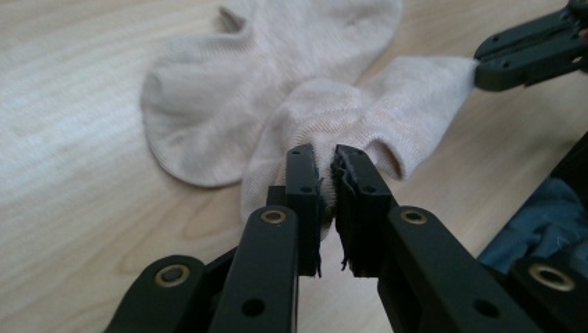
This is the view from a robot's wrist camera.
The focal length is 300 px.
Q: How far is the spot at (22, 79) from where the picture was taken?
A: Measured from the camera, the spot at (22, 79) is 12.0 centimetres away.
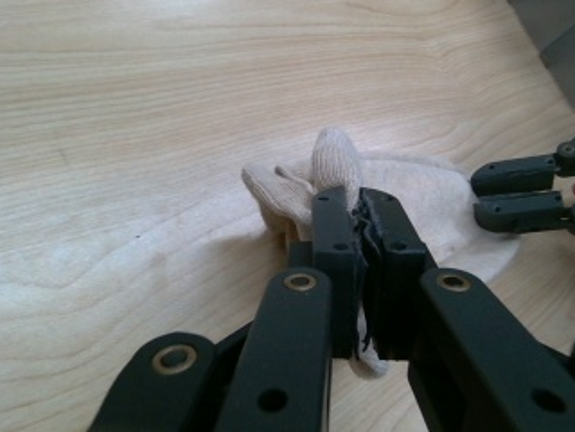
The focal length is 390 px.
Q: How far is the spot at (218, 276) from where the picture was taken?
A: Measured from the camera, the spot at (218, 276) is 16.5 centimetres away.
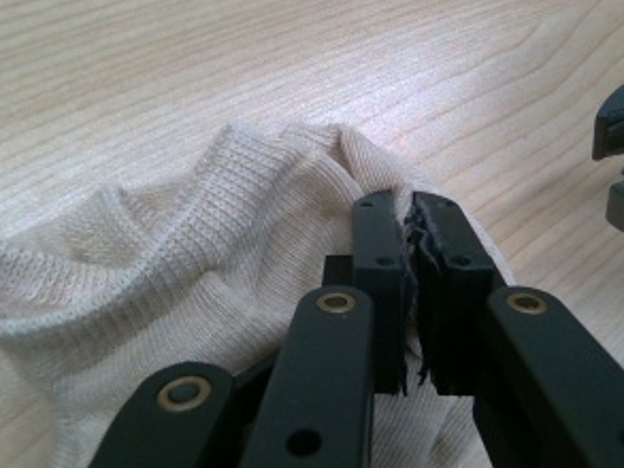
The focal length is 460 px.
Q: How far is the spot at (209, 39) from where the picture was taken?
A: Measured from the camera, the spot at (209, 39) is 12.2 centimetres away.
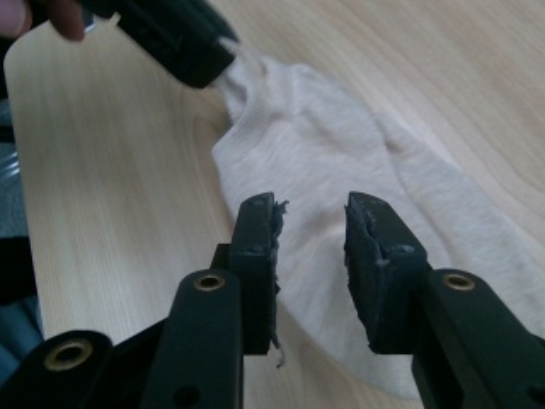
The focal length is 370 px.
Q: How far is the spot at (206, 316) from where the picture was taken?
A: Measured from the camera, the spot at (206, 316) is 6.3 centimetres away.
